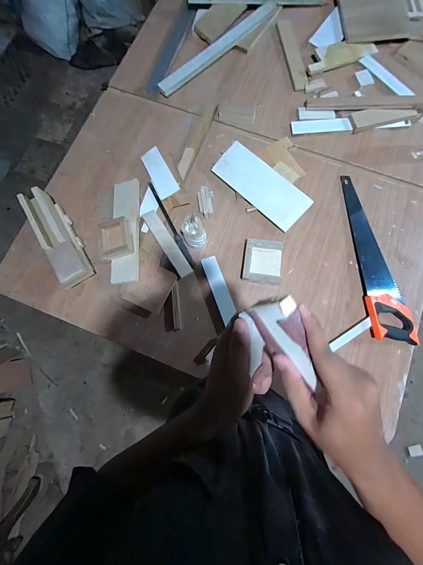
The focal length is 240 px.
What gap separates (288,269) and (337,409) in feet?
1.789

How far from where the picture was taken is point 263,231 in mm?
735

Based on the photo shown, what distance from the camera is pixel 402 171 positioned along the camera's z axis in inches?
29.70

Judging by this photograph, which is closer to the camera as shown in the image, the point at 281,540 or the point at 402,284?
the point at 281,540

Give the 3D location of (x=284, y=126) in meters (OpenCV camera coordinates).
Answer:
(0.251, -0.531, 0.794)

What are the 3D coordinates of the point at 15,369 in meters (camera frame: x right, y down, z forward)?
(-1.131, 0.500, 1.451)

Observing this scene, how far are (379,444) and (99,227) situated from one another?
0.741 meters

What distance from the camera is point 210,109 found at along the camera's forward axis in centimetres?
80.8

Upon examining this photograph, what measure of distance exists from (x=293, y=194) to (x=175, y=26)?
0.784 metres

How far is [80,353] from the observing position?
1489mm

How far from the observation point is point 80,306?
2.342 ft

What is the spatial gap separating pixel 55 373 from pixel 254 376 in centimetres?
158.1

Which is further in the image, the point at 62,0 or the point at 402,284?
the point at 62,0

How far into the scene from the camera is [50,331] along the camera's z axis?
1.496m

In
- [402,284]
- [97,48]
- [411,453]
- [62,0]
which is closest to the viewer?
[402,284]

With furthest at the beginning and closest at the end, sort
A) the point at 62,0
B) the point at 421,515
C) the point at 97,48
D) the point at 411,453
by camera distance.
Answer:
the point at 97,48
the point at 62,0
the point at 411,453
the point at 421,515

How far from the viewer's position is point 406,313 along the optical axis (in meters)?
0.640

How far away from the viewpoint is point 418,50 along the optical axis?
2.648ft

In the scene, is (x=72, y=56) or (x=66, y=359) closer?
(x=66, y=359)

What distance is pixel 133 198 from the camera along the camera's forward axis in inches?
29.49

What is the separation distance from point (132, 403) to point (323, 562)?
142.8 cm

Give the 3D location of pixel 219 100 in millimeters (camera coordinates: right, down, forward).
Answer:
(30, -635, 822)

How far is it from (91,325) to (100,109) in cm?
75.0
